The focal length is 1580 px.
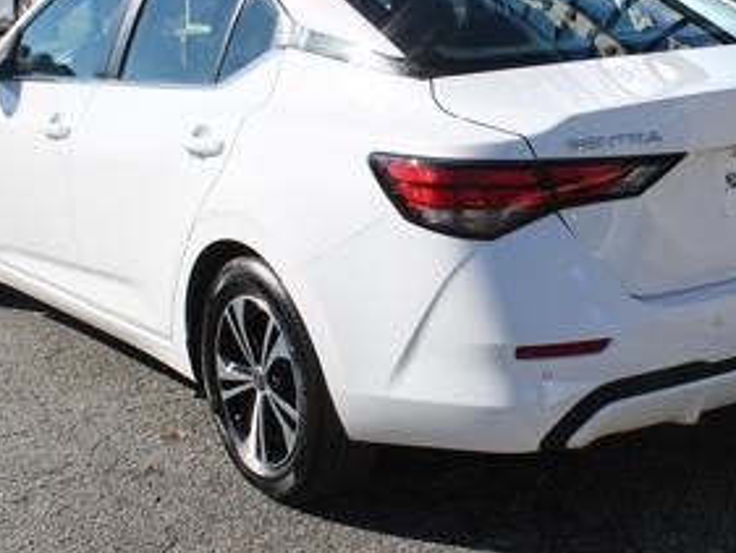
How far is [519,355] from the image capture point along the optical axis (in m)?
3.77

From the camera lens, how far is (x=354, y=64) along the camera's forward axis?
4.28 meters

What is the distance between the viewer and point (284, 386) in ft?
14.5

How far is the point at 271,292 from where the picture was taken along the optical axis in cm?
431

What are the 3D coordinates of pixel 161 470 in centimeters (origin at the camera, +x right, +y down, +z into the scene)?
(-62, 58, 484)

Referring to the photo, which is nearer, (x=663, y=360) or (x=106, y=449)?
(x=663, y=360)

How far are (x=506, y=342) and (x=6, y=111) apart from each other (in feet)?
9.48

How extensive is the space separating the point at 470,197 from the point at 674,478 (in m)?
1.33

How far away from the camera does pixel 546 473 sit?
4710 millimetres

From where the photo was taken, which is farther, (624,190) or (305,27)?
(305,27)

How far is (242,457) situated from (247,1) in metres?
1.37

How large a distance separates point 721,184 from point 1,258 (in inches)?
127

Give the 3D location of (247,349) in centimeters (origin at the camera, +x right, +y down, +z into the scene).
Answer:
(-34, 21, 454)

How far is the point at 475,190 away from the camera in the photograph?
3763 mm

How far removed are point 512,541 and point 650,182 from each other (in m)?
1.08

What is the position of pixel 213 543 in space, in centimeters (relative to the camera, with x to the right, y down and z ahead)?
(-41, 71, 430)

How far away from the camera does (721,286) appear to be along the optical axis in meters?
3.96

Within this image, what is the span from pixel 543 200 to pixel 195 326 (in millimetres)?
1465

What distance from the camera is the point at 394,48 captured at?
4.26 metres

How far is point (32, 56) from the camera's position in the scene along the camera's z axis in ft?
19.7
